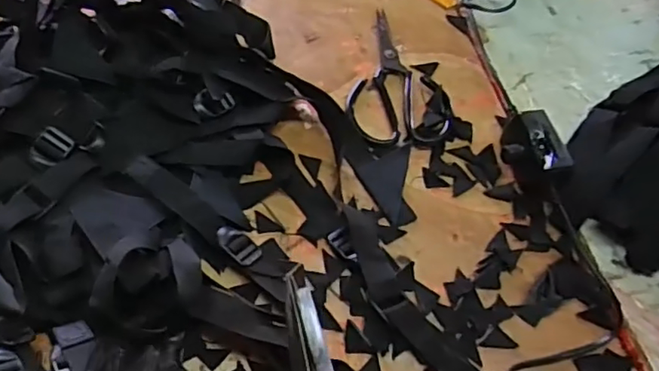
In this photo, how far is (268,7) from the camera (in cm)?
63.9

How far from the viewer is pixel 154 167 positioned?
50.0cm

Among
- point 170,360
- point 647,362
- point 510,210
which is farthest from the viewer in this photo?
point 510,210

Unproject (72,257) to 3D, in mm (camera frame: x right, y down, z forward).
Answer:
(-200, 56, 427)

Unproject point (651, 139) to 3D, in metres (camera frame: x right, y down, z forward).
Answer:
(0.262, -0.038, 0.527)

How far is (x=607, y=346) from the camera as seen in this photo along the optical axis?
1.615ft

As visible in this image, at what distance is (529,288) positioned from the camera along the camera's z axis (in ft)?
1.684

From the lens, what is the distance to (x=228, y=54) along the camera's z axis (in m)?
0.594

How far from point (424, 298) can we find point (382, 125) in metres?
0.175

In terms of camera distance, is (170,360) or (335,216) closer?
(170,360)

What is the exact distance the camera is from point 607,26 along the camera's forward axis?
66.3cm

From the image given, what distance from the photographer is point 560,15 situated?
2.191 ft

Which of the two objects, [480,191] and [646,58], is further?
[646,58]

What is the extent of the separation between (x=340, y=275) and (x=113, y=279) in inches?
7.48

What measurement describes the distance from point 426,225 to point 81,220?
0.970 feet

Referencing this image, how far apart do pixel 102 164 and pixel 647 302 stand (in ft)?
1.506

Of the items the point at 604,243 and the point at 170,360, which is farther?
the point at 604,243

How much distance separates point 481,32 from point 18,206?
495mm

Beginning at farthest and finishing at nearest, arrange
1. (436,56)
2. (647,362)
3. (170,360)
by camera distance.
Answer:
(436,56)
(647,362)
(170,360)

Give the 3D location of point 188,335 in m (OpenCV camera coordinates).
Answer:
(-0.114, 0.120, 0.454)

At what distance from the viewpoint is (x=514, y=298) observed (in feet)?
1.662

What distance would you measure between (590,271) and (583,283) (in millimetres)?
12

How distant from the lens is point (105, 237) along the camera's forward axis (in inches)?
17.46
